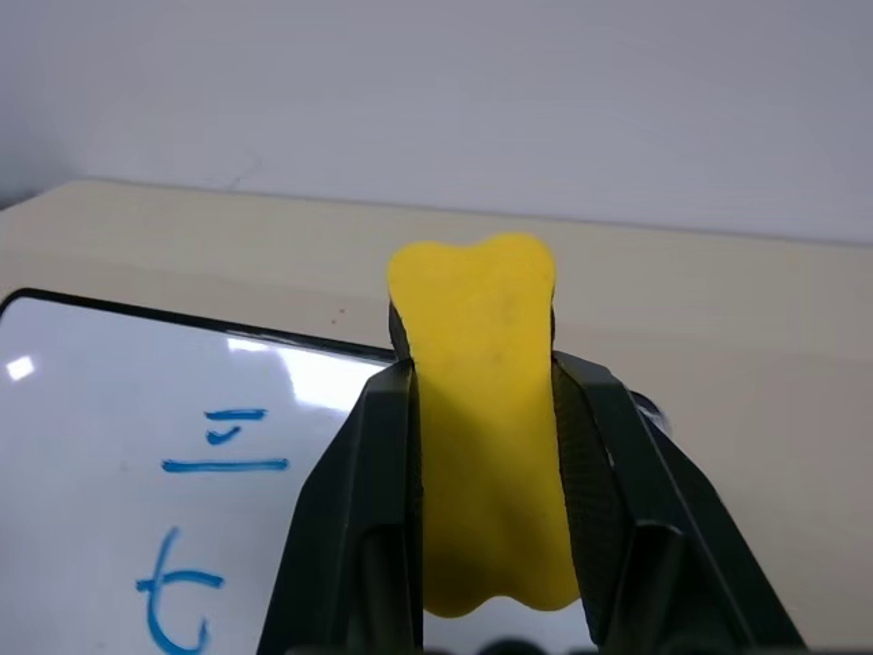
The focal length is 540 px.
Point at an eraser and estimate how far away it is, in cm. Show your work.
Location: (484, 411)
Endpoints: (469, 246), (495, 594)
Apparent span = √((495 − 469)² + (594 − 246)²) = 349 px
Real span ≈ 6.0 cm
Depth = focal length × real span ÷ apparent span = 540 × 6.0 ÷ 349 = 9.3 cm
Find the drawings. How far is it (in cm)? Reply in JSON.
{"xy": [167, 579], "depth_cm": 18.6}
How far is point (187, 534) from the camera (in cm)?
18.9
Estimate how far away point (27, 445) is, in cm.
21.0
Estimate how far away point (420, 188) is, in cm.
49.7
